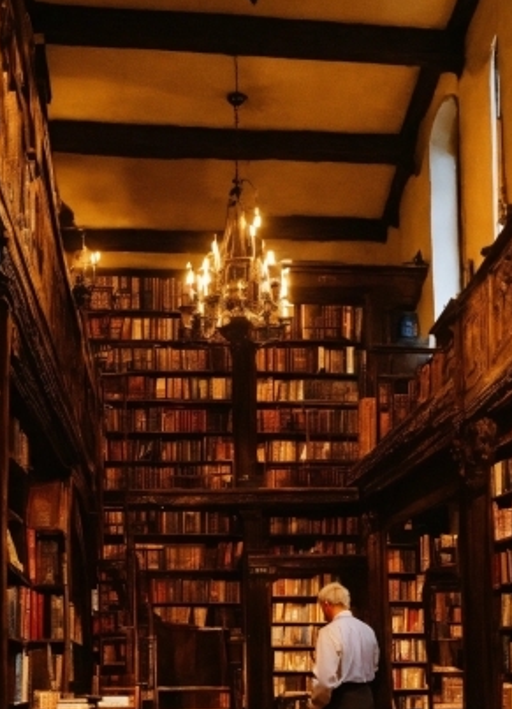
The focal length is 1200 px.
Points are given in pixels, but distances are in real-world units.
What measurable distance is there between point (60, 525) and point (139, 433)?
4.39 metres

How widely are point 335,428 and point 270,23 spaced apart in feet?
13.7

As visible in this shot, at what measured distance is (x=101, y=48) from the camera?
408 inches

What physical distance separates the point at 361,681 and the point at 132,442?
609 centimetres

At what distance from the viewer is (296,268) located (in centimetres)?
1226

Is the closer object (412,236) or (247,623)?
(247,623)

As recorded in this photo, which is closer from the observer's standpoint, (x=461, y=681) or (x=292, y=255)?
(x=461, y=681)

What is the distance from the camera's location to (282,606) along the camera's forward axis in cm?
1171

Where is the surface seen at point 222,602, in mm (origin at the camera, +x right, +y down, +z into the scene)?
(-325, 2402, 11586)

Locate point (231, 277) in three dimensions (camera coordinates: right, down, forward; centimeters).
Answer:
(-15, -49, 780)

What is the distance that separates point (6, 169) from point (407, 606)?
22.2 feet

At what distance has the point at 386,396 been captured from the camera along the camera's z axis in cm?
1044

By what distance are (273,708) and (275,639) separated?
180cm

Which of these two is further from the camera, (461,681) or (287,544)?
(287,544)

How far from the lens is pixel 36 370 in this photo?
20.3ft

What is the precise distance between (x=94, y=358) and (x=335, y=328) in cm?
258

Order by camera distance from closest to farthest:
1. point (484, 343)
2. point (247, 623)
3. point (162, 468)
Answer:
point (484, 343), point (247, 623), point (162, 468)

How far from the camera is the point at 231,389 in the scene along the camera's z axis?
483 inches

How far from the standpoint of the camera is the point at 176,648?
873cm

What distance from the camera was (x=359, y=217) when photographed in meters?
13.4

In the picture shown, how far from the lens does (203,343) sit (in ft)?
40.7

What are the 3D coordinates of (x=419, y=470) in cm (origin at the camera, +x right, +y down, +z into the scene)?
(125, 89, 908)

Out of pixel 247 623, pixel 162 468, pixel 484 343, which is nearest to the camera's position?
pixel 484 343
